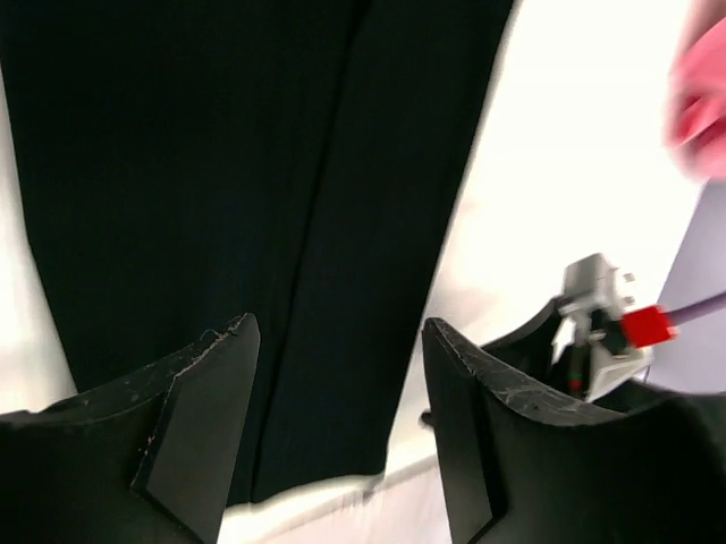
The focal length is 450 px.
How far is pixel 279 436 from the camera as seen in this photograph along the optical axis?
33.2 centimetres

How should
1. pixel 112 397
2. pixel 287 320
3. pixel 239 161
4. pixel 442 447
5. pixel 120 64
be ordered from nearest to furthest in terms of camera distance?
pixel 112 397 → pixel 442 447 → pixel 120 64 → pixel 239 161 → pixel 287 320

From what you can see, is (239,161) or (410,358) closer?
(239,161)

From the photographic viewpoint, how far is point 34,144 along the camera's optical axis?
18.5 cm

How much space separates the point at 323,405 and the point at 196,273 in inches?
6.11

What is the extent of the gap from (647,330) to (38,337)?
30.7 cm

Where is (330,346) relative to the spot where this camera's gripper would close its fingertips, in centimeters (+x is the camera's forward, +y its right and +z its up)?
(17.5, -1.2, -3.4)

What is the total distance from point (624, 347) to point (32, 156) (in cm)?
29.9

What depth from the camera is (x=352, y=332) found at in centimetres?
33.1

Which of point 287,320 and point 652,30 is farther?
point 652,30

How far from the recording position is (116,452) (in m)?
0.065

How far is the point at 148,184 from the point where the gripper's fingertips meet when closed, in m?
0.131

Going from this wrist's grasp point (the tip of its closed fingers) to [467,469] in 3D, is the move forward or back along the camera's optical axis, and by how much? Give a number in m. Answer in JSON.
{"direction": "back", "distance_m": 0.060}

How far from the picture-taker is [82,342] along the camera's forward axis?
22.8cm

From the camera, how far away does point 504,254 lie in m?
0.405

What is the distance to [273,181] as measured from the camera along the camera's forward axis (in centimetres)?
24.9

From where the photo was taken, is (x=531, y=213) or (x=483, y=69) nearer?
(x=483, y=69)

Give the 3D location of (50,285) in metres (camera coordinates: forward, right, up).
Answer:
(0.210, -0.145, -0.004)

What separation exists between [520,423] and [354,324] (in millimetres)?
268

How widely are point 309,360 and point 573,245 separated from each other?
1.045 feet

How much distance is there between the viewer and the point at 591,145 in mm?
416

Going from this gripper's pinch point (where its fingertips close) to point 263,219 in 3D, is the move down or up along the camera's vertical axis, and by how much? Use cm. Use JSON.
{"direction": "up", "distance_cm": 4.9}

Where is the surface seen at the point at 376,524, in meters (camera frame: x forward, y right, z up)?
(0.472, 0.023, -0.265)

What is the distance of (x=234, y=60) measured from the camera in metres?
0.212

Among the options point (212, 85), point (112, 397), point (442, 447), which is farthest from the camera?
point (212, 85)

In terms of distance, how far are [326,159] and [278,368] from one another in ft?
0.473

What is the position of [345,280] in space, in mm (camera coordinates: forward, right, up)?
(307, -6, -3)
